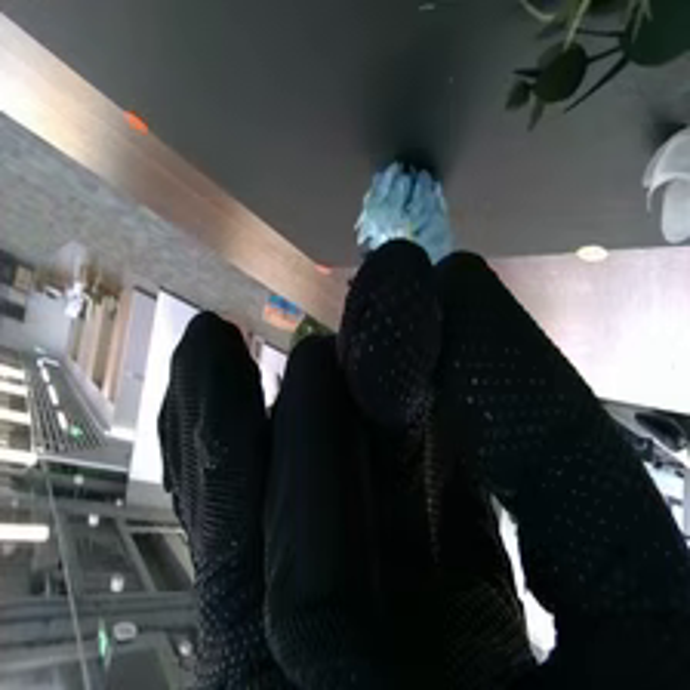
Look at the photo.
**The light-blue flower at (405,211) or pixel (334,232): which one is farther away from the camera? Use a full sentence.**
Seen from the camera, of the light-blue flower at (405,211) and pixel (334,232) the further one is pixel (334,232).

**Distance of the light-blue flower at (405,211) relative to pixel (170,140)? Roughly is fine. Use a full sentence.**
Between pixel (170,140) and the light-blue flower at (405,211), the distance is 151 mm.

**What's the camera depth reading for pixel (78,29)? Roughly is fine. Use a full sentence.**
The estimated depth of pixel (78,29) from the camera is 161 mm.

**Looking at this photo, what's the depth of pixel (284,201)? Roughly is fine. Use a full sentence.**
Measured from the camera, pixel (284,201) is 235 mm away.

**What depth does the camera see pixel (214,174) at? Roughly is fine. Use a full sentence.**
The photo places pixel (214,174) at a depth of 232 mm.

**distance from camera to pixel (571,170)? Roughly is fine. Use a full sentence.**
Along the camera's viewing axis, pixel (571,170) is 139 mm out.

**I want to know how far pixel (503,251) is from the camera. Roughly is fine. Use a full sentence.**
Pixel (503,251) sits 201 mm from the camera.

